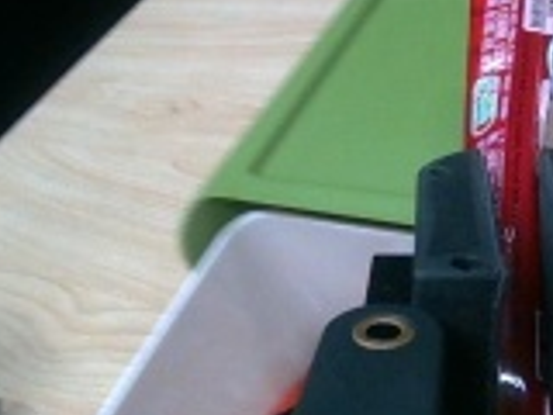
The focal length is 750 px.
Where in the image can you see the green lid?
(447, 95)

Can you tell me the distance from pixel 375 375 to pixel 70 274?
16.53 inches

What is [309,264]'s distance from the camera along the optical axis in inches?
9.95

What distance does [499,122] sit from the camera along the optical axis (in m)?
0.106

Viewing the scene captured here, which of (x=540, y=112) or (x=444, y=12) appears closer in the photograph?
(x=540, y=112)

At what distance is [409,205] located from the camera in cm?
20.2

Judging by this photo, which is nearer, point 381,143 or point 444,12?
point 381,143

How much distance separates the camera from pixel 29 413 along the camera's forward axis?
15.97 inches

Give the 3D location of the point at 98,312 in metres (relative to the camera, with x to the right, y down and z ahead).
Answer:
(-0.092, 0.056, 0.435)

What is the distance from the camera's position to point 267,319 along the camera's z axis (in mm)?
263

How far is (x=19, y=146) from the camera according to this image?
0.597 meters

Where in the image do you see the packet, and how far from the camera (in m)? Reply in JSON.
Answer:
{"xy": [530, 63], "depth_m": 0.105}

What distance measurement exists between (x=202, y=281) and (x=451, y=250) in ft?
0.550

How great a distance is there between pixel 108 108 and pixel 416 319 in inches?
20.99

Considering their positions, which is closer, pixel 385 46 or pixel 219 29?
pixel 385 46

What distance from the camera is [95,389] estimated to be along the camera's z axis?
398mm

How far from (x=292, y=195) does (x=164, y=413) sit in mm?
75

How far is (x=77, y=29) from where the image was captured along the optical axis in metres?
1.341

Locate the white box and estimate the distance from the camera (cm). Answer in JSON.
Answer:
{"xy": [222, 323], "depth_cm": 24.9}

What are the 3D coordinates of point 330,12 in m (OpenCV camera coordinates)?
(0.041, -0.144, 0.552)
